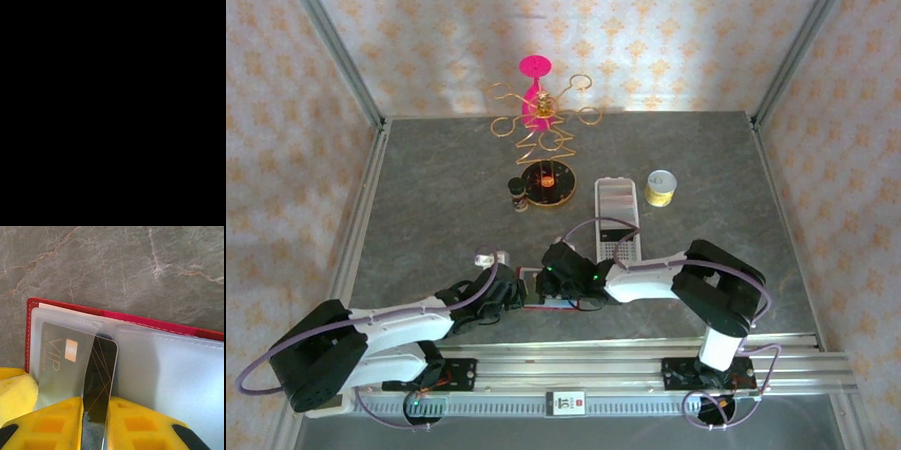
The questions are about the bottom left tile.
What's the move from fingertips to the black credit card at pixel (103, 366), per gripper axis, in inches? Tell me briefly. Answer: Looks like 0.2 inches right, 0.9 inches up and 0.1 inches forward.
